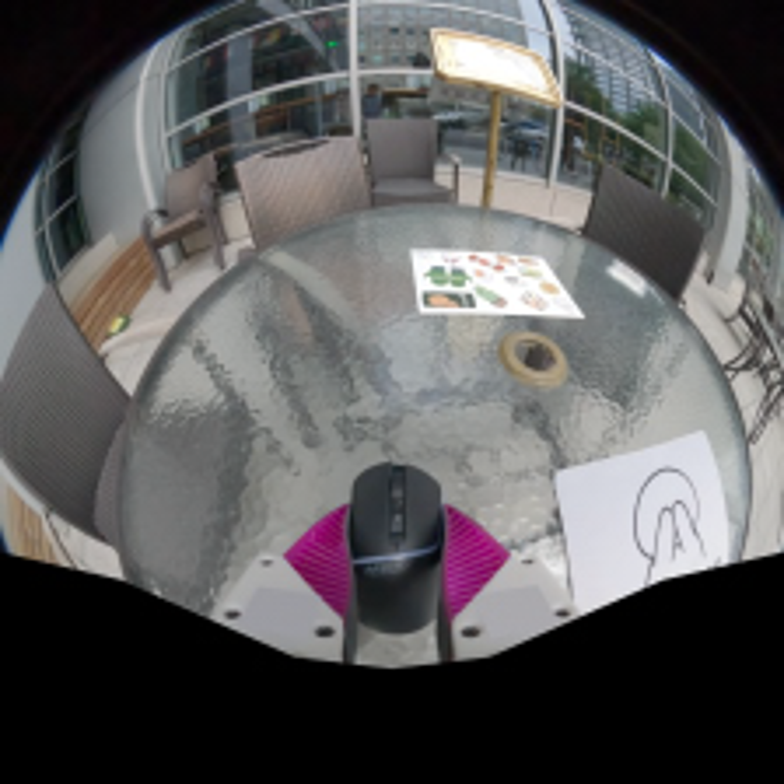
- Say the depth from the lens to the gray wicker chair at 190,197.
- About 1739 mm
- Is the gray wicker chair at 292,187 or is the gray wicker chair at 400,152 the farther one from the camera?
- The gray wicker chair at 400,152
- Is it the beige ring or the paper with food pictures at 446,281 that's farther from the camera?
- The paper with food pictures
